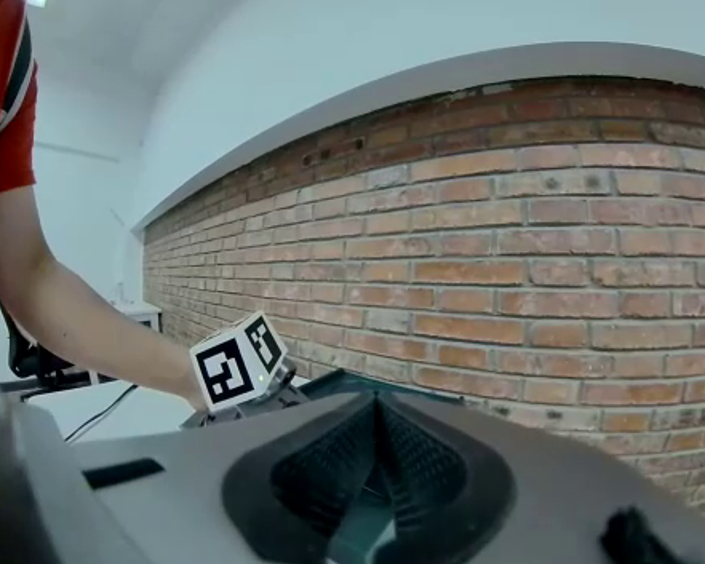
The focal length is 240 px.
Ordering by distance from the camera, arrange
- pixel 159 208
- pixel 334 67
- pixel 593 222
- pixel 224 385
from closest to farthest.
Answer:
pixel 224 385, pixel 593 222, pixel 334 67, pixel 159 208

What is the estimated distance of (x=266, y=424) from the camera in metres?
0.07

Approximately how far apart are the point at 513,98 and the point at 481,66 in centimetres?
11.5

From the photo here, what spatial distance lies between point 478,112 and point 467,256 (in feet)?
1.11

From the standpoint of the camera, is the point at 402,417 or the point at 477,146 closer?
the point at 402,417

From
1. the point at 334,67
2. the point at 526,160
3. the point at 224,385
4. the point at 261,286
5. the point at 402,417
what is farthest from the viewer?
the point at 261,286

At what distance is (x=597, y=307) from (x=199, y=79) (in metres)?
2.04

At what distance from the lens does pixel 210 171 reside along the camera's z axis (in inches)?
35.25

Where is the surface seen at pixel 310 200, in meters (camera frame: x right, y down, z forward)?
(-0.129, -0.249, 0.715)

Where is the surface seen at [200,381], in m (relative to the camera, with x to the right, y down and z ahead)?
(-0.149, 0.097, 0.210)

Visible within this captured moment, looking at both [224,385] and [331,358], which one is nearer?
[224,385]

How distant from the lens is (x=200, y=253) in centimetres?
116.9

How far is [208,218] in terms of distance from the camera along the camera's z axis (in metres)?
1.12

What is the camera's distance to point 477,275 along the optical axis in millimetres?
454

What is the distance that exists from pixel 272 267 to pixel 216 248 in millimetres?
449

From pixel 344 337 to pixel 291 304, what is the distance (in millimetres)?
222

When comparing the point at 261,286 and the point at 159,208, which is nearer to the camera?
the point at 261,286

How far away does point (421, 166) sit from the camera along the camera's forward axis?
51.8 cm

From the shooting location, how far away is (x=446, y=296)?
1.613ft

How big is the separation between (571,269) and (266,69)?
3.497 feet

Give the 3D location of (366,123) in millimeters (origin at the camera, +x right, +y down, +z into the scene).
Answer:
(34, -441, 598)

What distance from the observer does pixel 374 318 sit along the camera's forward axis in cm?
59.4

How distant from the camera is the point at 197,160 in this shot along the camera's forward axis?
0.92 m
